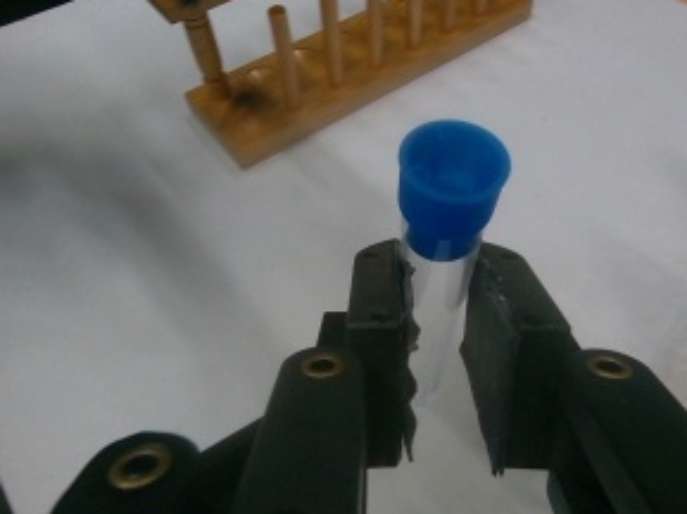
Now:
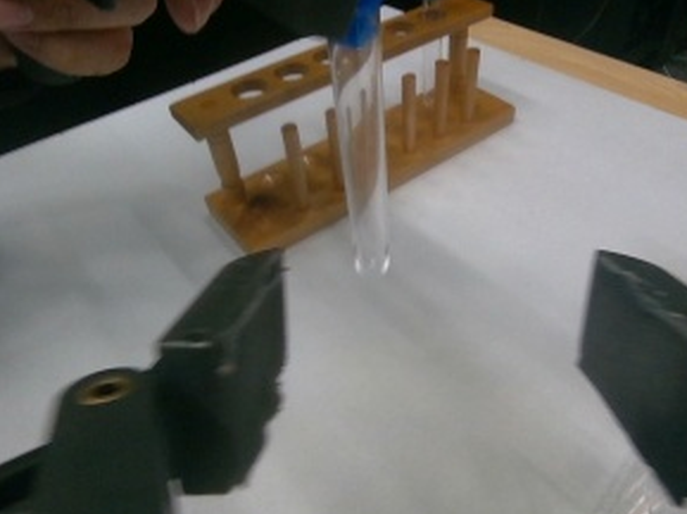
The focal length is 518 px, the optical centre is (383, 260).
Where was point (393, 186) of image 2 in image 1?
[394, 87]
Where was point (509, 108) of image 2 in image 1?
[526, 1]
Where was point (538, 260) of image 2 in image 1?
[551, 172]
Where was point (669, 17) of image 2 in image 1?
out of view
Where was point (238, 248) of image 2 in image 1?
[223, 151]
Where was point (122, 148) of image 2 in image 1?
[93, 38]
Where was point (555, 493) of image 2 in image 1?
hidden
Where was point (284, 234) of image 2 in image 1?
[272, 137]
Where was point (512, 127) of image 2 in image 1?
[528, 23]
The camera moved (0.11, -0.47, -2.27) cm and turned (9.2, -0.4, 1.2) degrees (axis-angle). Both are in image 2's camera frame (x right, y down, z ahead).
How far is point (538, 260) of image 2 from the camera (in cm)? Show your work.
Match in image 1: (551, 172)
Lens distortion: small
Without the rotation = (551, 172) rotated by (-9.2, 0.4, -1.2) degrees = (552, 252)
Parallax in x = 552 - 538 = 14 px
Pixels from centre = 552 - 383 = 169 px
Depth = (focal length · move right - pixels from centre · move ahead) / parallax = (518 · 0.11 - 169 · (-2.27)) / 14 = (56.98 - (-383.63)) / 14 = 440.61 / 14 = 31.5 cm
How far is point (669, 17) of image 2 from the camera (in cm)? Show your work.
Match in image 1: out of view, so can't triangulate
Depth ≈ 144.8 cm
